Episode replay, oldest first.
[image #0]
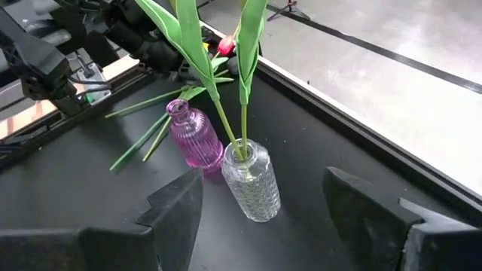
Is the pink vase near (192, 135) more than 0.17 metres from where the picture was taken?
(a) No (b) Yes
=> b
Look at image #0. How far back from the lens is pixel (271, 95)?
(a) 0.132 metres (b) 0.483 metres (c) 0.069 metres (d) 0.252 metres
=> b
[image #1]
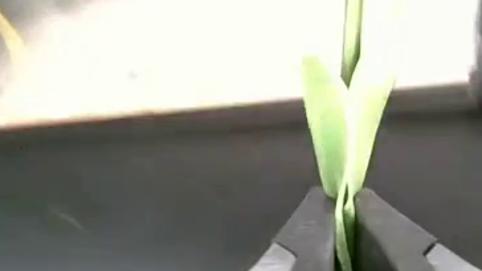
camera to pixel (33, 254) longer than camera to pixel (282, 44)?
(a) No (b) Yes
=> a
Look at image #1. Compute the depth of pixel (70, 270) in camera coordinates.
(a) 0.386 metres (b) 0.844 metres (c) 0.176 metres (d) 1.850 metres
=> a
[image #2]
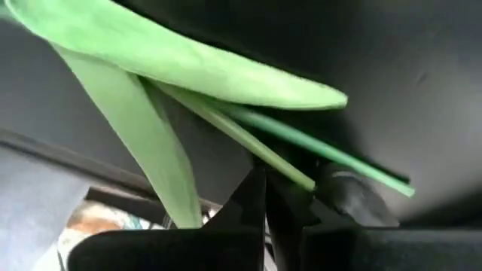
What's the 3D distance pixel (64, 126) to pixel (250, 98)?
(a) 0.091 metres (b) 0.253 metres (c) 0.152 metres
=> a
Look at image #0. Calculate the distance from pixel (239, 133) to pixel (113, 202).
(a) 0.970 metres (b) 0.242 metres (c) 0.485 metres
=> b
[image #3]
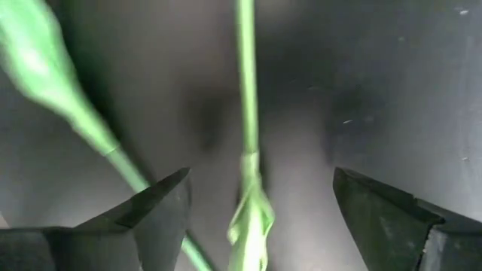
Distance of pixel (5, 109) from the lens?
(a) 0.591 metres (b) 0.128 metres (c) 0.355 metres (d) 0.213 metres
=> b
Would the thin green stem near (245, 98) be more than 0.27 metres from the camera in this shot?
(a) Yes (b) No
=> b
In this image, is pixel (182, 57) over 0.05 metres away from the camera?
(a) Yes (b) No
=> a
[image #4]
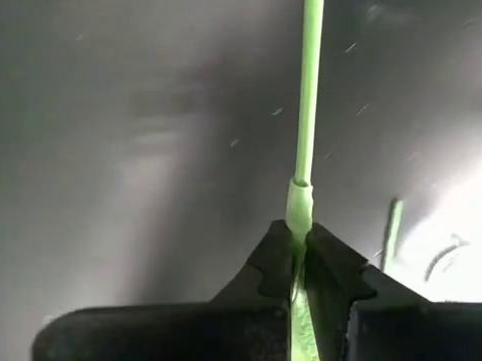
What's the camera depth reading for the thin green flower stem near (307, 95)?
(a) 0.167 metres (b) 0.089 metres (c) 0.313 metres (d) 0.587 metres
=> b
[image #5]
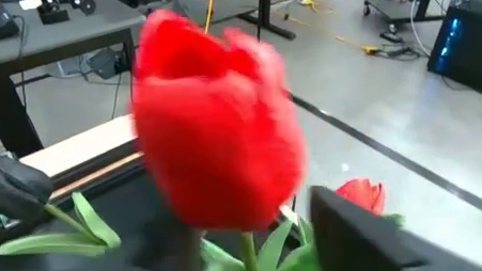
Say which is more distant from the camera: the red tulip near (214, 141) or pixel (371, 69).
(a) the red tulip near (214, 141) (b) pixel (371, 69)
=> b
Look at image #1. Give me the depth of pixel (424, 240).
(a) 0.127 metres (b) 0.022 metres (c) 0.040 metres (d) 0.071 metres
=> d
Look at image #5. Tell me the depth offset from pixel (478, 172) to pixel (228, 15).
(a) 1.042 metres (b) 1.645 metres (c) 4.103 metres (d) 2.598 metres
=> b
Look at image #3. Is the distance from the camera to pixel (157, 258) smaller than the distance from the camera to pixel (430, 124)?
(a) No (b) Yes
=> b
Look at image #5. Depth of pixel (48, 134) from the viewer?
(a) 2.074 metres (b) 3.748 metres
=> a
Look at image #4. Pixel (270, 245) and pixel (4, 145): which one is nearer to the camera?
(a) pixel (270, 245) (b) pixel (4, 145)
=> a
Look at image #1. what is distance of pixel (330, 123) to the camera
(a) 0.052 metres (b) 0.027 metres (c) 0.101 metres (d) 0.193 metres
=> c
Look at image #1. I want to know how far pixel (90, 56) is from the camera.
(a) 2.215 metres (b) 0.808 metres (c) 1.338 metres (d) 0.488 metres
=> a
